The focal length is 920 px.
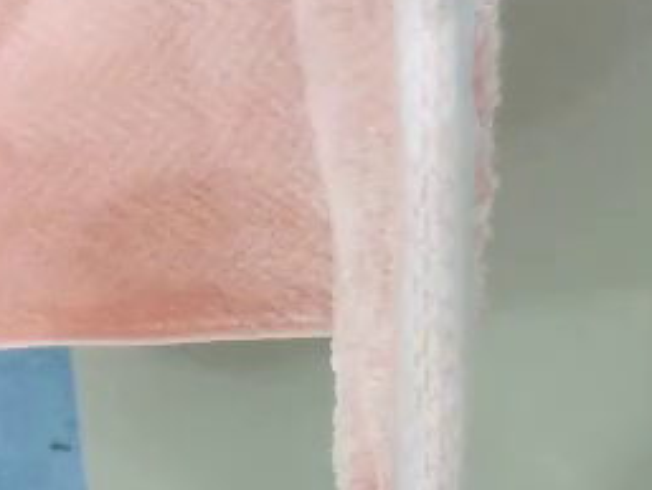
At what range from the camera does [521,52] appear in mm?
449

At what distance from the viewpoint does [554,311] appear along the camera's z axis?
46.5 cm

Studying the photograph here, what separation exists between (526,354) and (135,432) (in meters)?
0.25

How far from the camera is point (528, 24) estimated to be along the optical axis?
0.45 meters

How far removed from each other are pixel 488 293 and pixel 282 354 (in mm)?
125

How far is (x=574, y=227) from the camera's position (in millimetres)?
455

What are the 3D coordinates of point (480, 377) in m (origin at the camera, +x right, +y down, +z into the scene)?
(0.083, 0.070, 0.486)

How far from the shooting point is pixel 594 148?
0.45 metres

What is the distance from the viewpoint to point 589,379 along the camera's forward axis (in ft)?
1.53

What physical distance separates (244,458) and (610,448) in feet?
0.71

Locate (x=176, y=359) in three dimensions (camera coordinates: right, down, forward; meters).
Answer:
(-0.091, 0.068, 0.549)

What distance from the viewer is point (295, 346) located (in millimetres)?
520

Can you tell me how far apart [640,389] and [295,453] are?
7.99 inches

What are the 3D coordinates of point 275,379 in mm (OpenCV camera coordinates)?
(-30, 77, 527)

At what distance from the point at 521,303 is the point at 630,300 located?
0.06m

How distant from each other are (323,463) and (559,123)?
0.773 feet

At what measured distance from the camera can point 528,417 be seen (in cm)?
48.0

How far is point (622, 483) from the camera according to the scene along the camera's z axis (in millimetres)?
468
